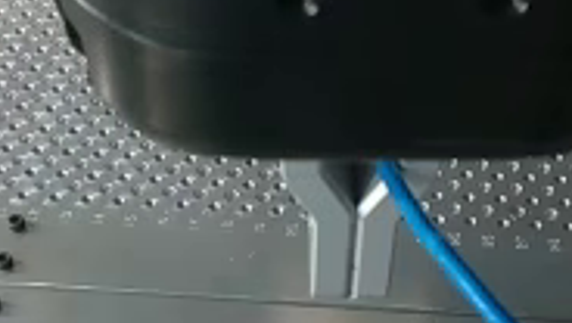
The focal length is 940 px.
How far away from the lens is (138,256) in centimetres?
55.8

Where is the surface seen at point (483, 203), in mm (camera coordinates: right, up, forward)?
(124, -26, 594)

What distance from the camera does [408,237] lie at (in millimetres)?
573

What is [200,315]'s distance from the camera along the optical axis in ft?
1.735

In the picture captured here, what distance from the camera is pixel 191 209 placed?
23.01 inches

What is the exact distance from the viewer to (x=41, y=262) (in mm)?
553

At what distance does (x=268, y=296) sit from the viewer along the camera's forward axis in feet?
1.769

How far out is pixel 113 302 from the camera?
21.00 inches

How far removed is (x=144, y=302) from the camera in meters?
0.534

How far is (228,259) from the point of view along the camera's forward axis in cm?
55.7
